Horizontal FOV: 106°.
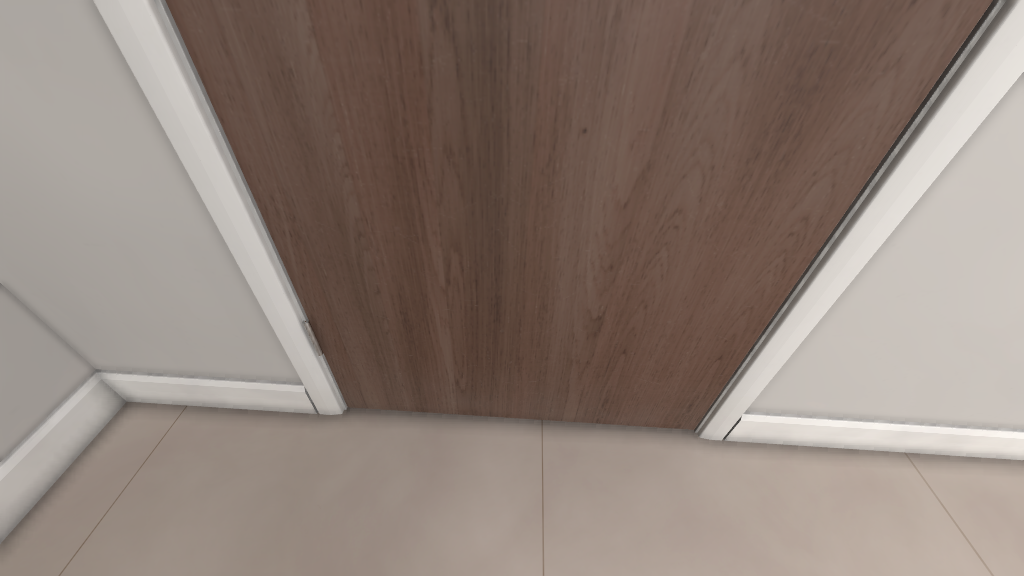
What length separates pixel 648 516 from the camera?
745mm

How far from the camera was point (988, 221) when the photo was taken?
1.632 ft

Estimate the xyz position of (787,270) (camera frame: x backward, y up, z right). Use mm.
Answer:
(-567, 25, 400)

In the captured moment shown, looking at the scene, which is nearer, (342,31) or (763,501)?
(342,31)

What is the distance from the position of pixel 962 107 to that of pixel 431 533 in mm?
929

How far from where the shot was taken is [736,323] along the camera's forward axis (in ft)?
2.11

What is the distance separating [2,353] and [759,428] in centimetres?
141.8

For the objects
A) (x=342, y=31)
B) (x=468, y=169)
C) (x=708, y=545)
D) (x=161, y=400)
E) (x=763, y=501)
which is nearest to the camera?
(x=342, y=31)

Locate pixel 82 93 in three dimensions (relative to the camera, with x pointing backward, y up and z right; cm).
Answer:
(-44.7, 22.2, -49.1)

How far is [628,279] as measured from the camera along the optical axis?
1.944ft

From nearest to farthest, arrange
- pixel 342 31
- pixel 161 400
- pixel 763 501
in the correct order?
pixel 342 31
pixel 763 501
pixel 161 400

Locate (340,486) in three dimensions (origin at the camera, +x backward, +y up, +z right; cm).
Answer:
(-76.3, -38.8, -33.5)

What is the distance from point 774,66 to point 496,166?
0.31 meters

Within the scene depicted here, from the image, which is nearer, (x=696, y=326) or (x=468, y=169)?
(x=468, y=169)

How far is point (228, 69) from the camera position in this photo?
42.4 centimetres

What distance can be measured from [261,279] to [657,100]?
609mm

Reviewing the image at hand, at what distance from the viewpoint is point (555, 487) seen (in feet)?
2.55

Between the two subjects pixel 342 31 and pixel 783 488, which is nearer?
pixel 342 31

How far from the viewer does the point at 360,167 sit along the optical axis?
0.49 metres

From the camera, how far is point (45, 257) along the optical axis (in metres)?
0.62

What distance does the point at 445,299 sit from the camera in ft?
2.10

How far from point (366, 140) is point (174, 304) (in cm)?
50.4

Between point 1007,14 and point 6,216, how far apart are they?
3.970 ft
